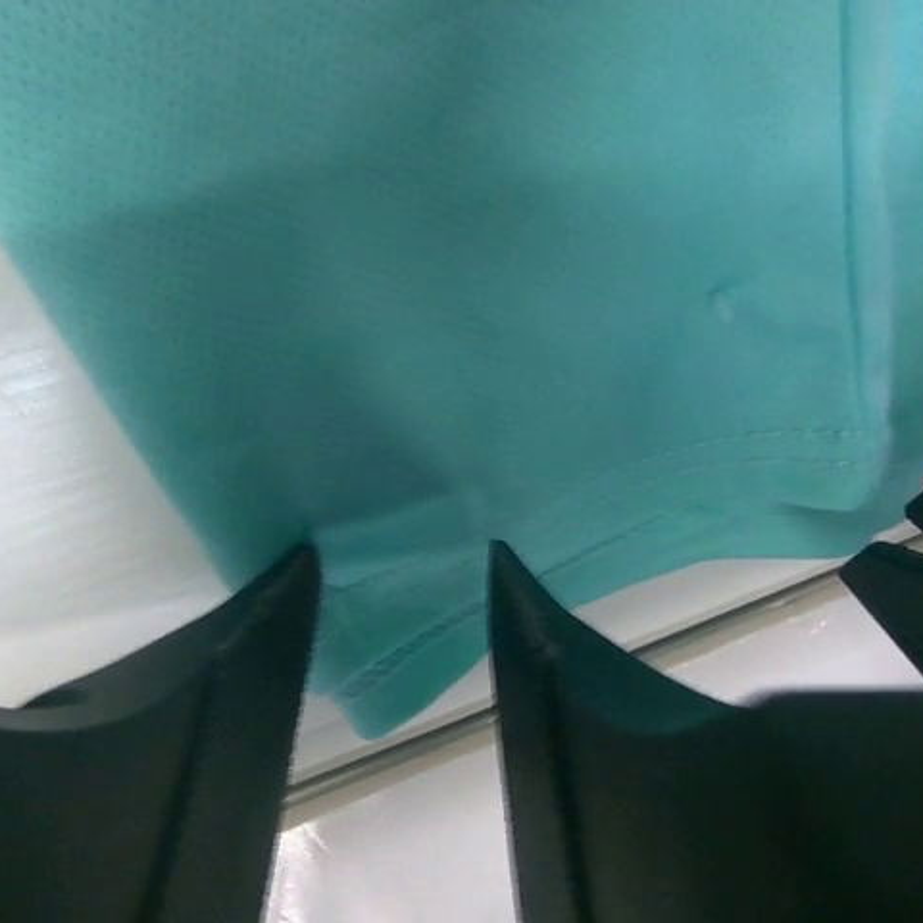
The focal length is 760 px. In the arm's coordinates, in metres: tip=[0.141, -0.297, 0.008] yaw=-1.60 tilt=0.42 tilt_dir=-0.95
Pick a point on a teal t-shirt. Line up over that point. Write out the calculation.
Teal t-shirt: pixel (595, 283)
Spot straight below the gripper: (396, 553)
Gap right in the image ≈ 0.038 m
Gap up in the image ≈ 0.051 m
Image right, in the arm's axes = (cos(yaw), sin(yaw)) = (cos(-1.60), sin(-1.60)) = (-0.029, -1.000)
Image up, in the arm's axes = (-sin(yaw), cos(yaw)) = (1.000, -0.029)
Move = gap right × image right + gap up × image up = 0.038 × (-0.029, -1.000) + 0.051 × (1.000, -0.029) = (0.050, -0.039) m
Goal = tip + move = (0.141, -0.297) + (0.050, -0.039) = (0.191, -0.336) m
Length of the move = √(0.050² + (-0.039)²) = 0.063 m
Already lined up (within 0.02 m)? 0.063 ≥ 0.02, so no
